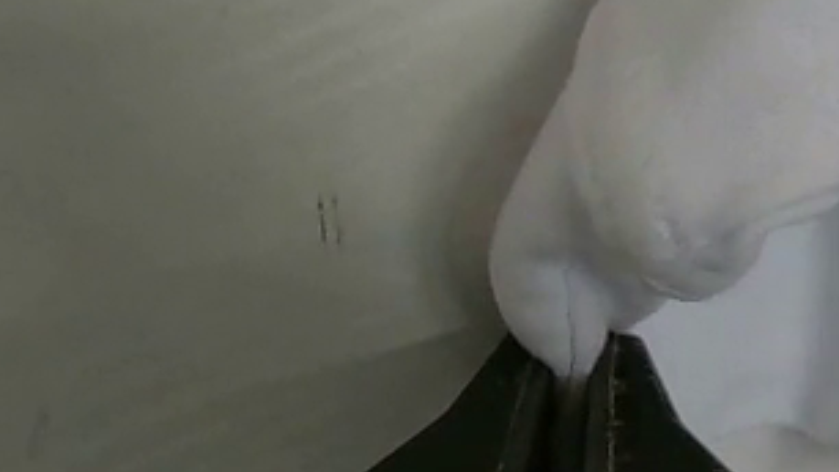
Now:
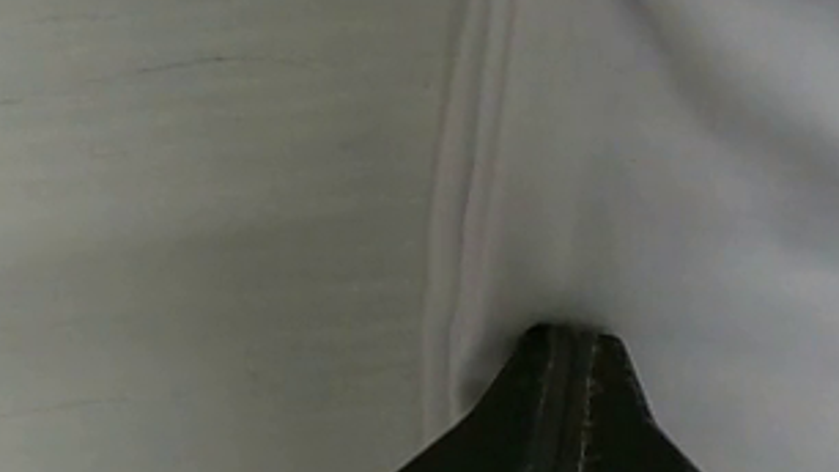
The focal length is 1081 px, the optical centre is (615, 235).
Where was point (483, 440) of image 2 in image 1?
on the gripper
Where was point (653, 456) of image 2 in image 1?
on the gripper
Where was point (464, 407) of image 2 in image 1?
on the gripper
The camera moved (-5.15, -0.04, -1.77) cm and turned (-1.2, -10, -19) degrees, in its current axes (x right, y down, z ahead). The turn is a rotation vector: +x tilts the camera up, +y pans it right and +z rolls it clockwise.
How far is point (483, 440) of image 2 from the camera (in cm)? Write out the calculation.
Same point in image 1: it moves with the camera, so can't triangulate
Estimated depth ≈ 10.1 cm
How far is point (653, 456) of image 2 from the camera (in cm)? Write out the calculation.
Same point in image 1: it moves with the camera, so can't triangulate
Estimated depth ≈ 9.7 cm
